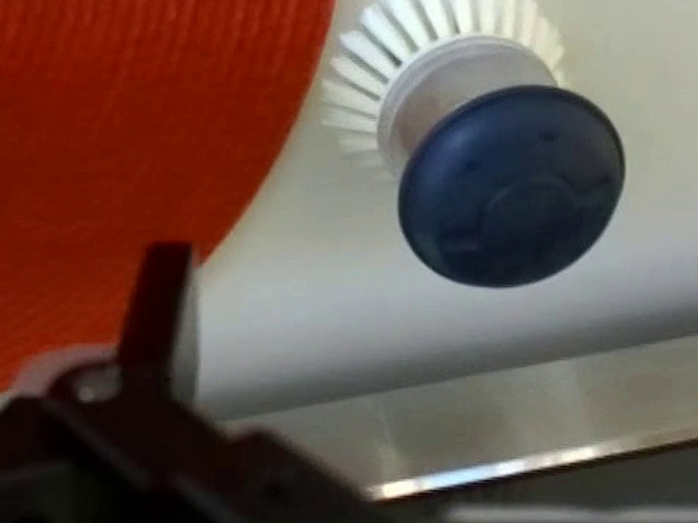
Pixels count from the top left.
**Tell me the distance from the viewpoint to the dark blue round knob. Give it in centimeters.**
~25.0 cm

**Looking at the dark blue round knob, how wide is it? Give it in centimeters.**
~5.4 cm

